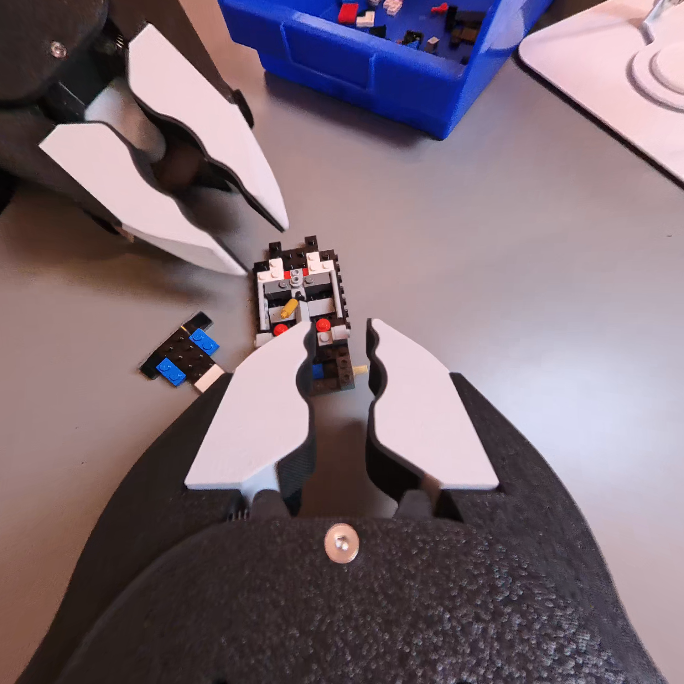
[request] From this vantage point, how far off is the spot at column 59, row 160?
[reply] The camera is 122 mm from the spot at column 59, row 160.
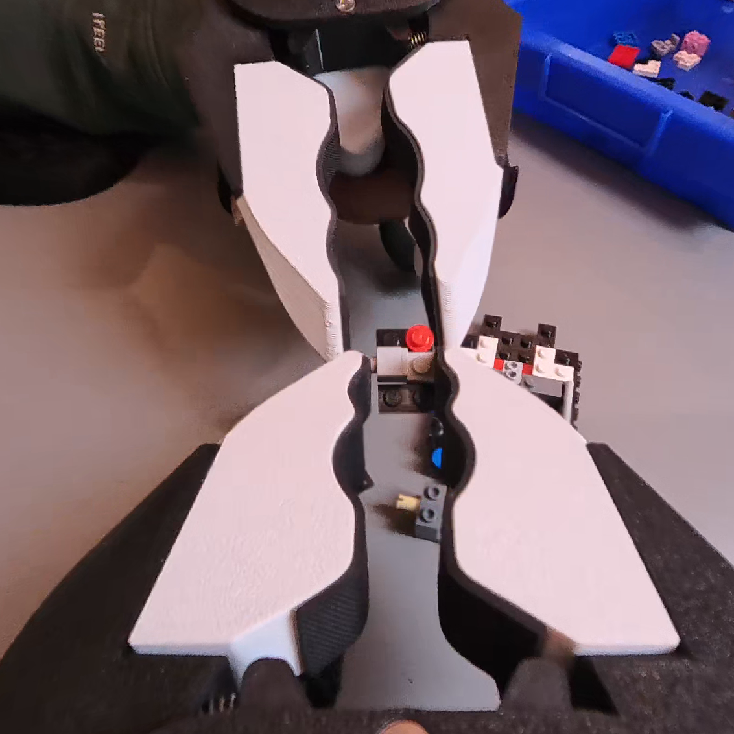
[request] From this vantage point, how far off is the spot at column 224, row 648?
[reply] The camera is 63 mm from the spot at column 224, row 648.
